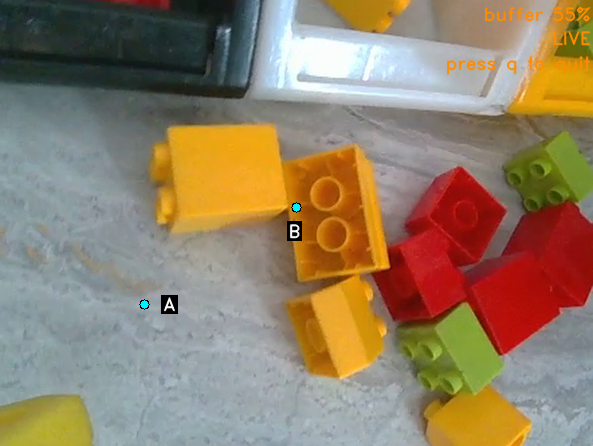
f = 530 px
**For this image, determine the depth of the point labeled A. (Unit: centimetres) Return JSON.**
{"answer_cm": 19.8}

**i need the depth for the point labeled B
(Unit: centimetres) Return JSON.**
{"answer_cm": 21.0}

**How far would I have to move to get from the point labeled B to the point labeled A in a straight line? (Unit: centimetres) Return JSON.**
{"answer_cm": 6.7}

